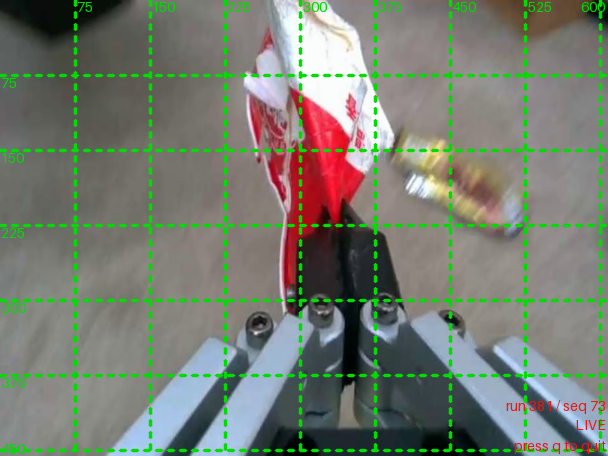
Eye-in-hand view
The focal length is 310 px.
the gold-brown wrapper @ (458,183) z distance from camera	41.8 cm
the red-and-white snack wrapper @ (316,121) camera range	12.9 cm
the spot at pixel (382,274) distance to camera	10.5 cm
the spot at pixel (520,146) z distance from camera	51.5 cm
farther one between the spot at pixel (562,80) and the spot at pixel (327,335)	the spot at pixel (562,80)
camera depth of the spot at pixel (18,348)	25.4 cm
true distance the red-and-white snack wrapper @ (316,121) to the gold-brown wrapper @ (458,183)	35.5 cm
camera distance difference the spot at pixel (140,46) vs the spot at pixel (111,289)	18.2 cm
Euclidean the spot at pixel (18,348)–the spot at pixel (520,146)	67.8 cm
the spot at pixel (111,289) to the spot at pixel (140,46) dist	32.0 cm
